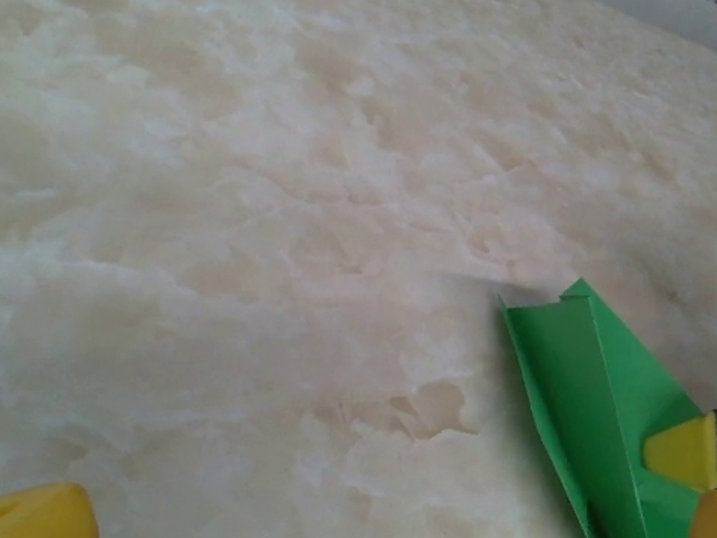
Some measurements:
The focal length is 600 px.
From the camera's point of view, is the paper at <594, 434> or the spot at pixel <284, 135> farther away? the spot at pixel <284, 135>
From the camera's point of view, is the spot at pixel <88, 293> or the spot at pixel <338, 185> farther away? the spot at pixel <338, 185>
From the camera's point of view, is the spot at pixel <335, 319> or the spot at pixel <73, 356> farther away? the spot at pixel <335, 319>
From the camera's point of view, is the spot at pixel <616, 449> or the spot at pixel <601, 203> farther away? the spot at pixel <601, 203>
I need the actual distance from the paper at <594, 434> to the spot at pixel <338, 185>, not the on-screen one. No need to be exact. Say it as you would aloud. seven inches
